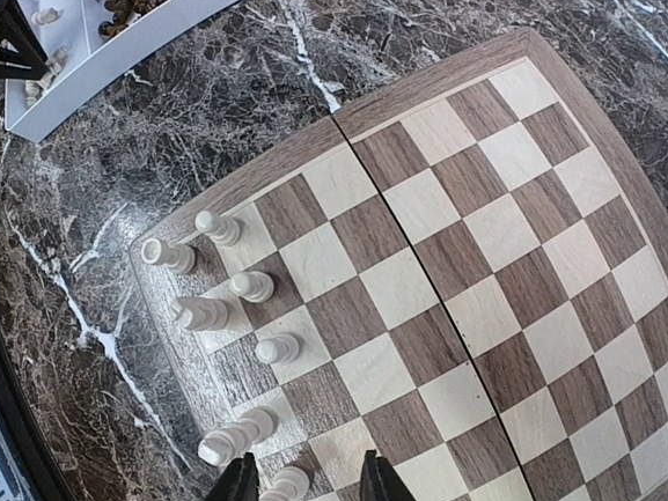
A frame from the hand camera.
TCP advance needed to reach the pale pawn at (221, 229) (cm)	12.1
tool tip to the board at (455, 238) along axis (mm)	109
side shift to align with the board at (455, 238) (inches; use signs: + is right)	+2.8
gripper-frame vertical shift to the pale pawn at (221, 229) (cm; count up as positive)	+2.4
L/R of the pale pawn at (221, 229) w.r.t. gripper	left
